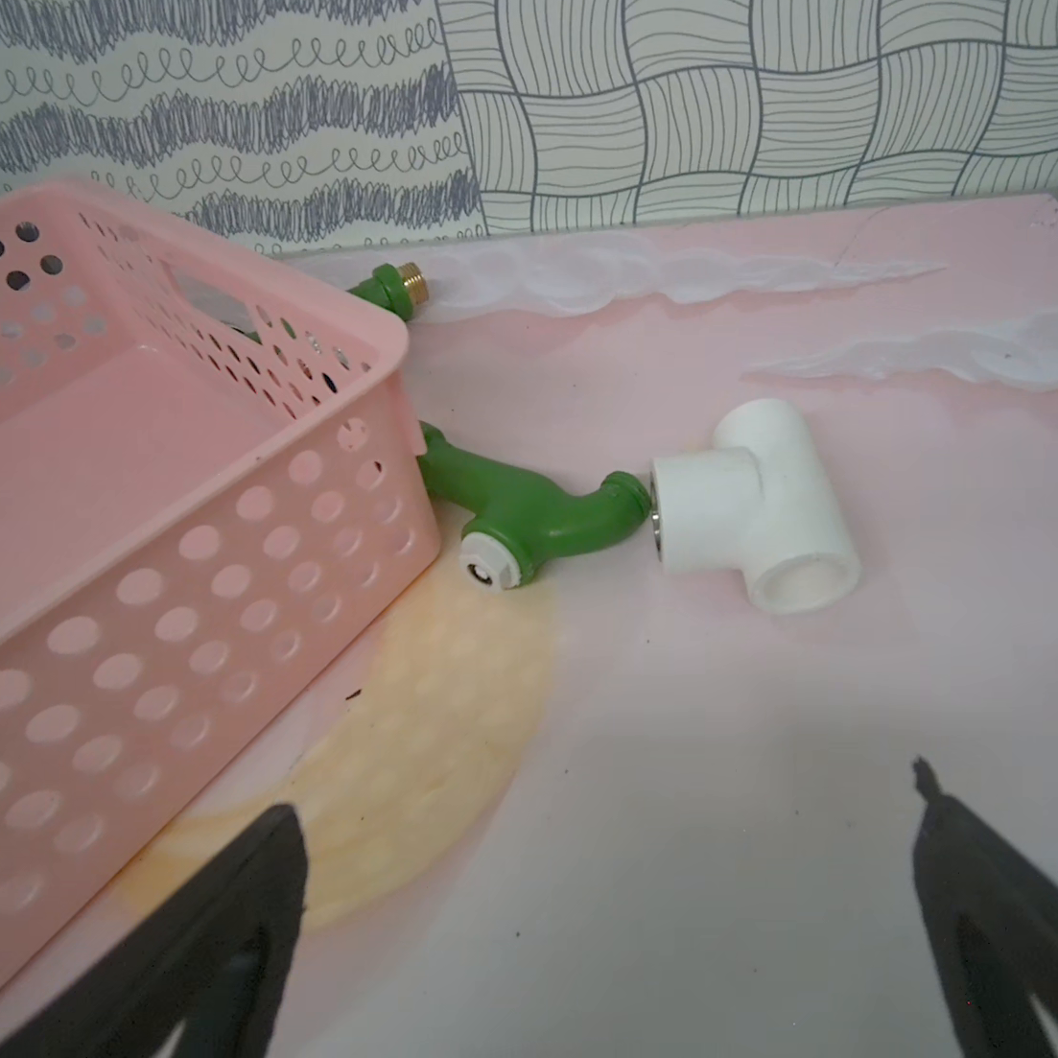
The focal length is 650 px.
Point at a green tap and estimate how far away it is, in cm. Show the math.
Pixel: (532, 524)
Edges: (506, 588), (535, 472)
Apparent size = √((535 - 506)² + (588 - 472)²) = 120 px
Actual size ≈ 4.1 cm
Distance from the camera = focal length × actual size / apparent size = 650 × 4.1 / 120 = 22.2 cm
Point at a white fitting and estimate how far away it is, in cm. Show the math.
Pixel: (750, 516)
Edges: (660, 553), (831, 487)
Apparent size = √((831 - 660)² + (553 - 487)²) = 183 px
Actual size ≈ 5.7 cm
Distance from the camera = focal length × actual size / apparent size = 650 × 5.7 / 183 = 20.2 cm
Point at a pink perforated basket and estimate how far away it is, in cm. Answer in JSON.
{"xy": [59, 516], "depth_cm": 27.7}
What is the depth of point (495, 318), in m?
0.355
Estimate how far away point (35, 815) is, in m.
0.154
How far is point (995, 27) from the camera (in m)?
0.372
